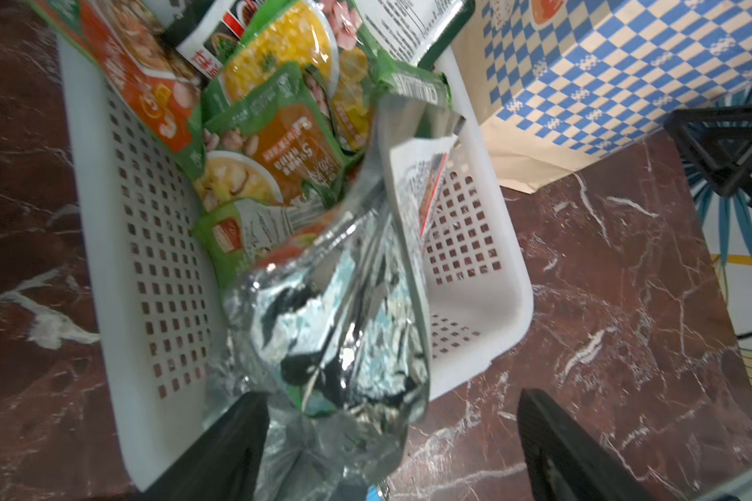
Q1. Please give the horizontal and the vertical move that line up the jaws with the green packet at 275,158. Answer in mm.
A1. 88 mm to the left / 21 mm up

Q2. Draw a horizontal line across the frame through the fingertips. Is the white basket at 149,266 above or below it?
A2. above

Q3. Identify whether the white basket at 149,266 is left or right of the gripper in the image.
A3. left

